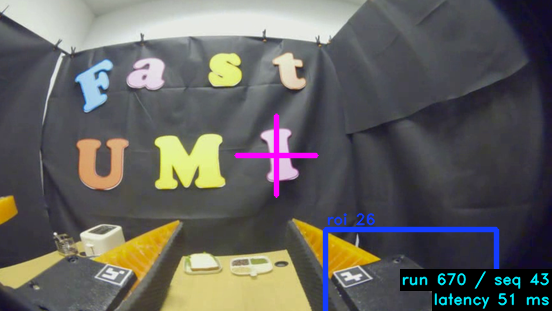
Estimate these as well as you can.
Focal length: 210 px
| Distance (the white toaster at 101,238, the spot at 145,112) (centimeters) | 78 |
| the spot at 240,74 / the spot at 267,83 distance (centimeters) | 19 |
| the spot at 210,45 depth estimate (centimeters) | 119 |
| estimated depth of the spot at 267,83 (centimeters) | 123 |
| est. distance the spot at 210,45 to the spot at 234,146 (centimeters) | 84 |
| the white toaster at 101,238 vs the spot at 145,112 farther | spot at 145,112 |
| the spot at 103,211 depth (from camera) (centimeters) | 73 |
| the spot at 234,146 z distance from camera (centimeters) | 109 |
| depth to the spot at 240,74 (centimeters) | 120 |
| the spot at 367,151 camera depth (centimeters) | 105 |
